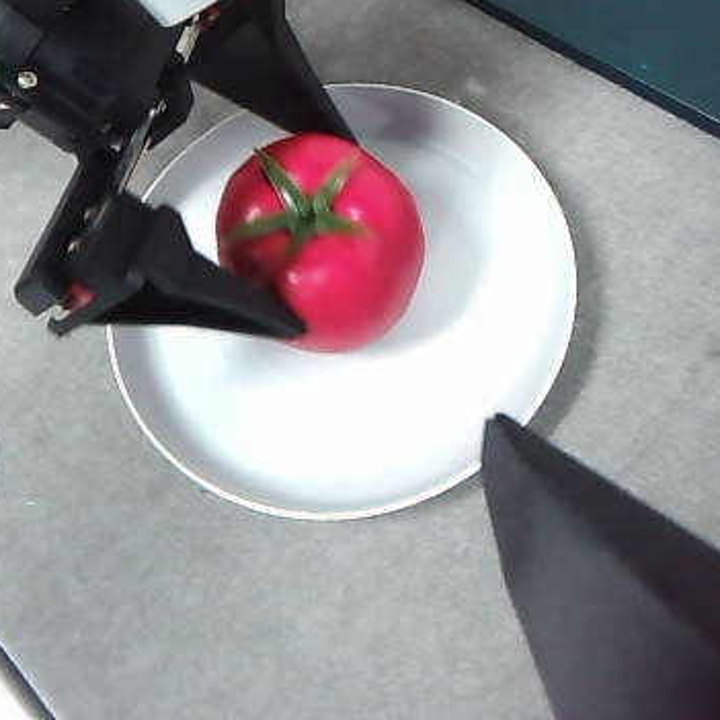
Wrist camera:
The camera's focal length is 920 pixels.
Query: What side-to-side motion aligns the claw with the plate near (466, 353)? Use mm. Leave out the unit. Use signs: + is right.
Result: 87
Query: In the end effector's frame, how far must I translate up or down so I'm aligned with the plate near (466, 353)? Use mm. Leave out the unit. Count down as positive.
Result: 100
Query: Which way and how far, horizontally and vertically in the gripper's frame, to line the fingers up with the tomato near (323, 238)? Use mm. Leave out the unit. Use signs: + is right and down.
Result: [28, 43]
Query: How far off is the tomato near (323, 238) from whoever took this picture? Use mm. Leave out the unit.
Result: 307
